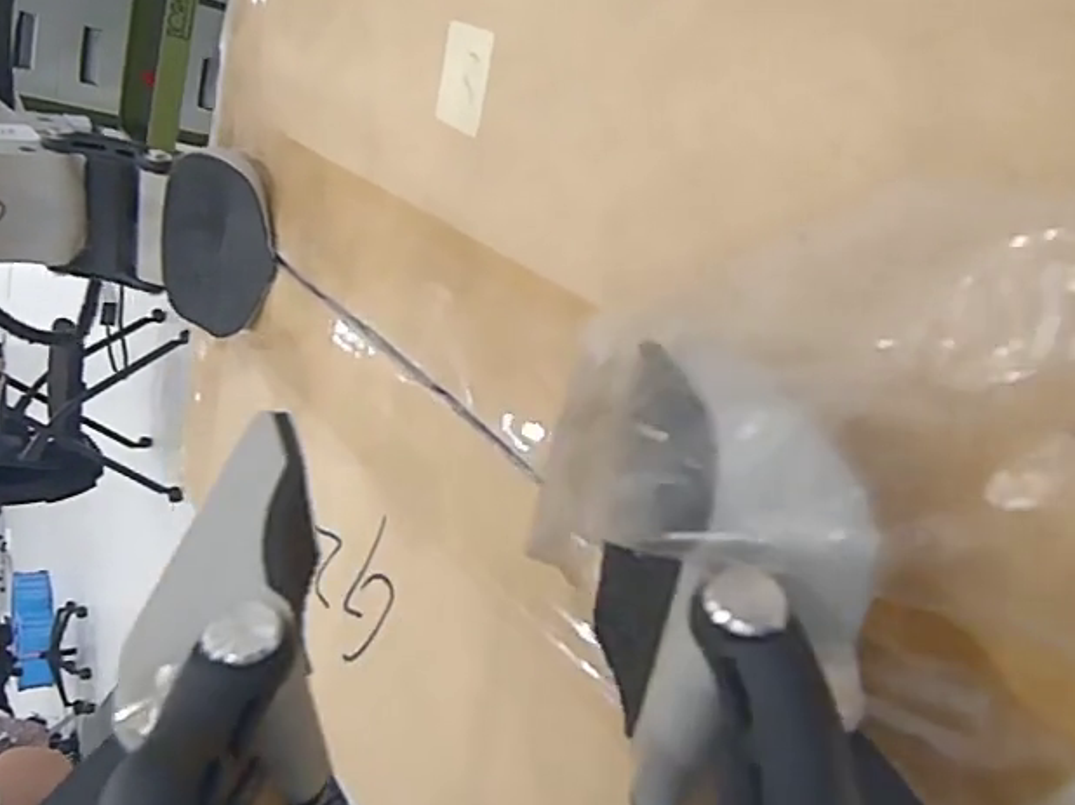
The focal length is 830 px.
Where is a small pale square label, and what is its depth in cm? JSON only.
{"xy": [461, 94], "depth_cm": 18.3}
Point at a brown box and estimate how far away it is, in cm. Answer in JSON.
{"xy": [571, 44], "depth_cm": 15.5}
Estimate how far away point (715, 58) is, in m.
0.13
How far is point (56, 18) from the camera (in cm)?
164.6
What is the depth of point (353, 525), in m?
0.23
